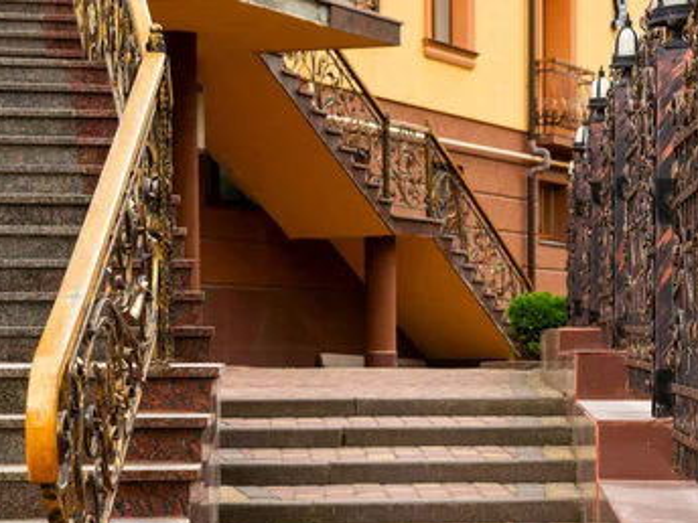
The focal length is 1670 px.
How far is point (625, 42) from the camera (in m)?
8.719
